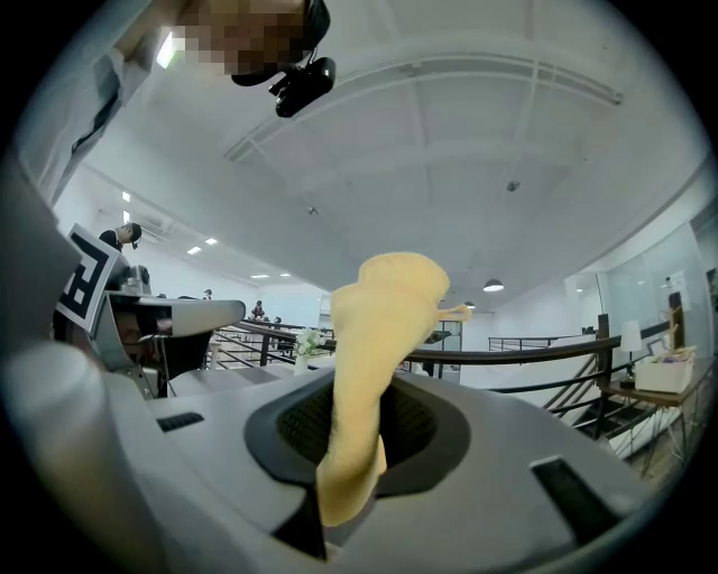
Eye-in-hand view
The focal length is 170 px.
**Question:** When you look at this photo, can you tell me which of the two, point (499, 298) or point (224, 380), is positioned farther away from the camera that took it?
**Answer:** point (499, 298)

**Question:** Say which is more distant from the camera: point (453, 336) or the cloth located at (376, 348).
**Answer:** point (453, 336)

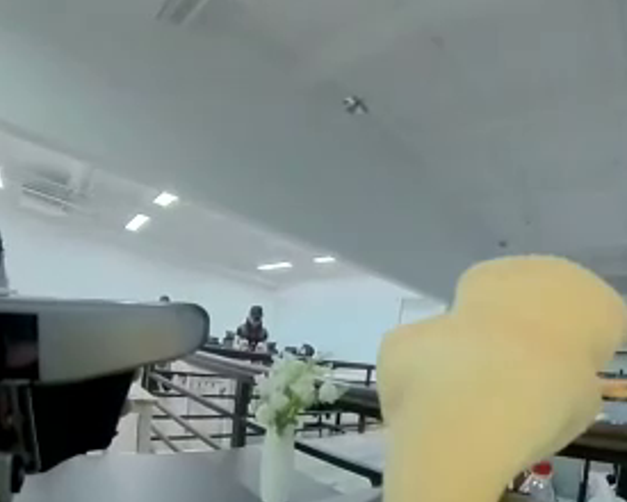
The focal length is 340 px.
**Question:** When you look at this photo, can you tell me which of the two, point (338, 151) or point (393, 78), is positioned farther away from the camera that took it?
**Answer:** point (338, 151)

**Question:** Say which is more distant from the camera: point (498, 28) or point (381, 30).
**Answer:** point (381, 30)

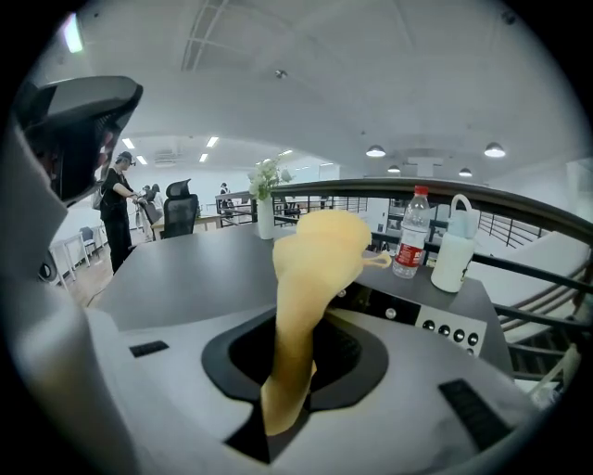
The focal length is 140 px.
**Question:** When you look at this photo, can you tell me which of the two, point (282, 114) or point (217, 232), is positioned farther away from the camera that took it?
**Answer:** point (282, 114)

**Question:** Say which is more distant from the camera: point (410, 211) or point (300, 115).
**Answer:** point (300, 115)

